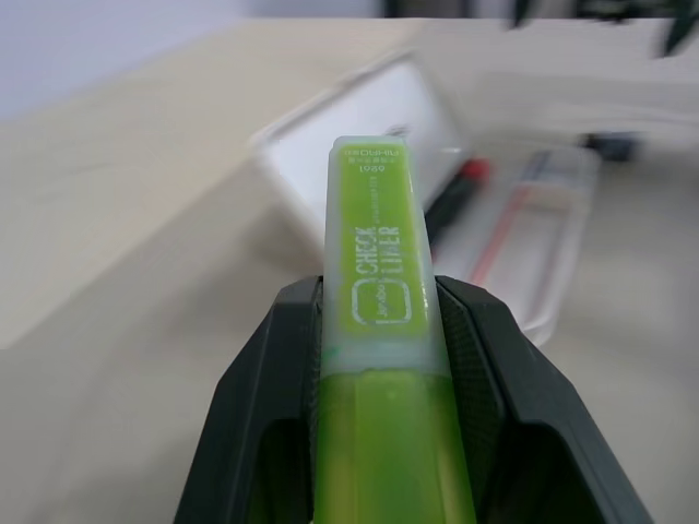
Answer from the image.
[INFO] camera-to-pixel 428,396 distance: 0.07 meters.
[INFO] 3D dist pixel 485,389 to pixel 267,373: 0.03 meters.
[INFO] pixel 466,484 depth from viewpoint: 0.07 meters.
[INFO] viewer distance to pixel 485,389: 0.06 meters.
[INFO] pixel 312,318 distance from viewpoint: 0.08 meters.
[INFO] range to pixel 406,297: 0.09 meters.
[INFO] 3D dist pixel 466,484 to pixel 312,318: 0.04 meters.
